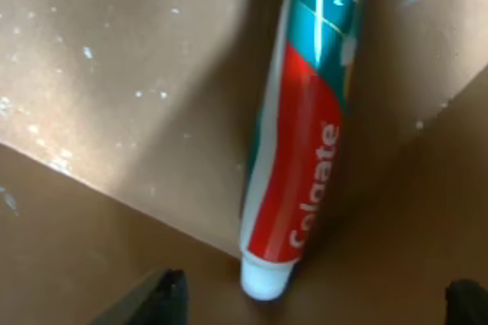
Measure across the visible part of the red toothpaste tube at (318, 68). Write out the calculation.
Actual size ≈ 2.0 cm
Edges: (273, 59), (350, 75)
Apparent size = √((350 - 273)² + (75 - 59)²) = 79 px
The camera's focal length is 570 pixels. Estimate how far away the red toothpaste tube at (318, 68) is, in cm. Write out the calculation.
Distance = focal length × actual size / apparent size = 570 × 2.0 / 79 = 14.4 cm
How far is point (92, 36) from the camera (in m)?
0.16
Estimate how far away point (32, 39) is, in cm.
15.8
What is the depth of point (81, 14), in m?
0.15
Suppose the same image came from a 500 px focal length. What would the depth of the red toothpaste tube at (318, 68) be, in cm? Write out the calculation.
Distance = focal length × actual size / apparent size = 500 × 2.0 / 79 = 12.7 cm
